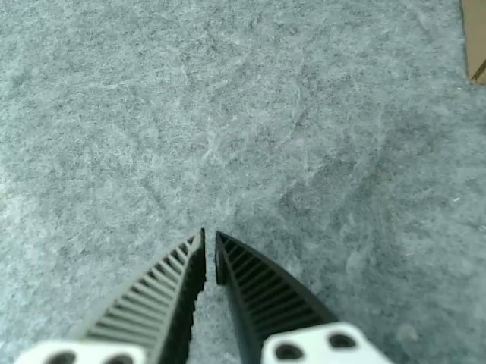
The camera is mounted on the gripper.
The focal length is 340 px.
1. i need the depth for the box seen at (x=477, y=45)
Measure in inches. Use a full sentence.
The box seen at (x=477, y=45) lies at roughly 6.7in from the camera.
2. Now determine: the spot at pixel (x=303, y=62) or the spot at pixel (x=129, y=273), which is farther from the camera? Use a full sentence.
Given the spot at pixel (x=303, y=62) and the spot at pixel (x=129, y=273), the farther one from the lens is the spot at pixel (x=303, y=62).
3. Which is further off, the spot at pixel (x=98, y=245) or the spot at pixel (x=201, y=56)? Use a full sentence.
Looking at the spot at pixel (x=98, y=245) and the spot at pixel (x=201, y=56), the one further back is the spot at pixel (x=201, y=56).
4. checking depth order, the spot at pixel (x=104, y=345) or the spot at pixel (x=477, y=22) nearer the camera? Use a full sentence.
Weighing the spot at pixel (x=104, y=345) against the spot at pixel (x=477, y=22) for camera distance, the nearer is the spot at pixel (x=104, y=345).
